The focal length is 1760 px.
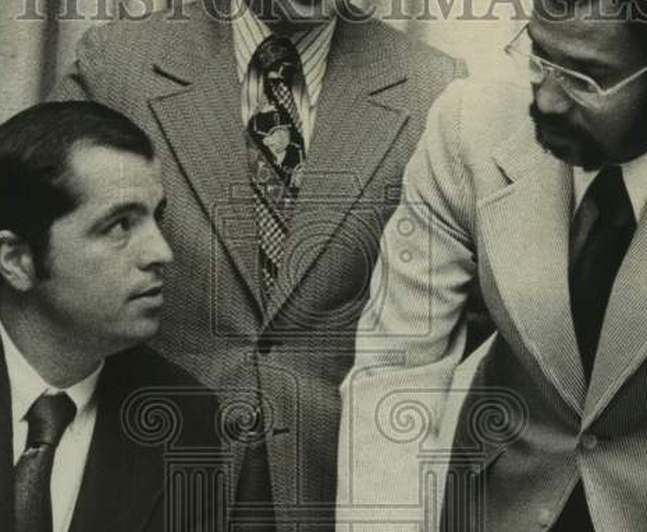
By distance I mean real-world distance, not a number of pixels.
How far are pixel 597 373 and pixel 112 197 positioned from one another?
1201 mm

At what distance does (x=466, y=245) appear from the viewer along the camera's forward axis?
414 cm

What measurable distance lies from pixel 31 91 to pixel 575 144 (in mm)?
1307

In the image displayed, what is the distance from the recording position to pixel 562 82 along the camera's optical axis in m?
4.15

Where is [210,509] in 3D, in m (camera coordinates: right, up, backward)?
(-0.26, -0.57, -4.12)

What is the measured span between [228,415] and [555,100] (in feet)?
3.50

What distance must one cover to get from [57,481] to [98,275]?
1.60 ft

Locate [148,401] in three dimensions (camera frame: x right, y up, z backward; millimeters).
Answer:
(-412, -319, -4131)

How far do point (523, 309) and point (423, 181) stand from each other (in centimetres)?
39

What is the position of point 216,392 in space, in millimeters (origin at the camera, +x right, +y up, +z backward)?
(-253, -298, -4151)

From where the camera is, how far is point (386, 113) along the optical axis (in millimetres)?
4208

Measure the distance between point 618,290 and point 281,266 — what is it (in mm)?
788

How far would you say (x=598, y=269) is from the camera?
4082 mm

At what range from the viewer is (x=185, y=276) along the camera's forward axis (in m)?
4.15

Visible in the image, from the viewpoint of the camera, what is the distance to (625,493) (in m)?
4.00

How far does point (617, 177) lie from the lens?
162 inches

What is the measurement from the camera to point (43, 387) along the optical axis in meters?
4.10

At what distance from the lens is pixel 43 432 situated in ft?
13.4
